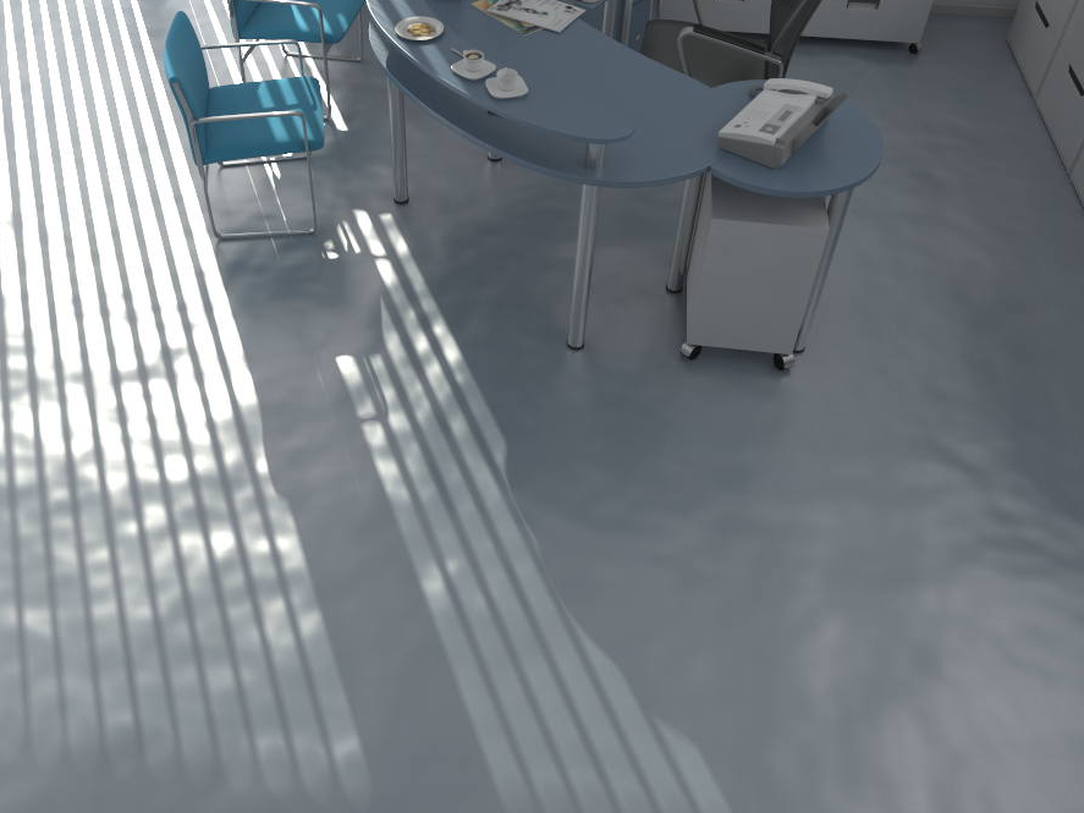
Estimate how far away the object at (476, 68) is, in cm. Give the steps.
Opposite edges: (451, 67), (495, 69)
Physical span ≈ 13.7 cm
Apparent span = sqrt((495 - 451)^2 + (69 - 67)^2) = 44 px
Focal length ≈ 1080 px
Distance from the camera = focal length * physical span / apparent span = 1080 * 13.7 / 44 = 336.3 cm
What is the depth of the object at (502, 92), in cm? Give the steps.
Opposite edges: (486, 88), (527, 86)
Physical span ≈ 12.6 cm
Apparent span = sqrt((527 - 486)^2 + (88 - 86)^2) = 41 px
Distance from the camera = focal length * physical span / apparent span = 1080 * 12.6 / 41 = 331.9 cm
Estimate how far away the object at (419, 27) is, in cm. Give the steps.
Opposite edges: (394, 28), (444, 28)
Physical span ≈ 16.2 cm
Apparent span = 444 - 394 = 50 px
Distance from the camera = focal length * physical span / apparent span = 1080 * 16.2 / 50 = 349.9 cm
